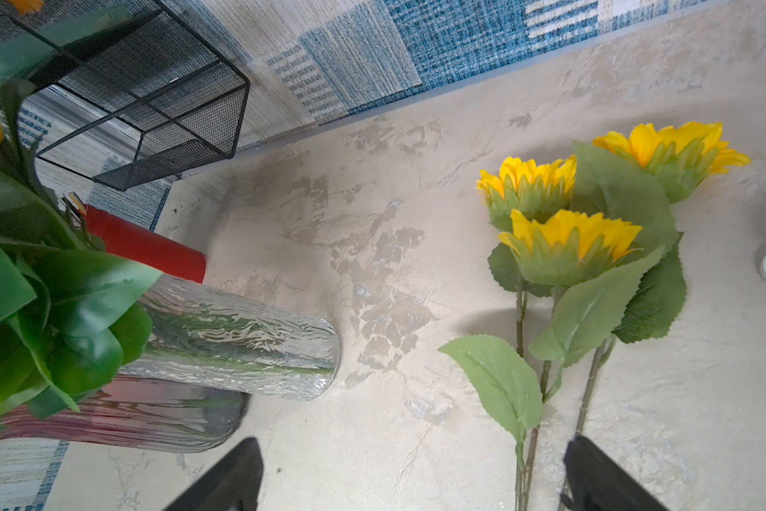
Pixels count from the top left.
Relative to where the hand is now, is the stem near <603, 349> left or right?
right
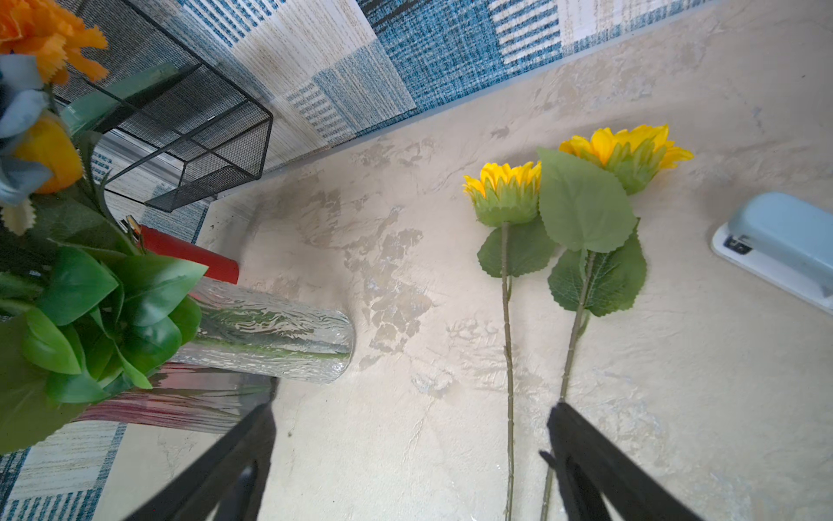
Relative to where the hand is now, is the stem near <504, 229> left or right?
right
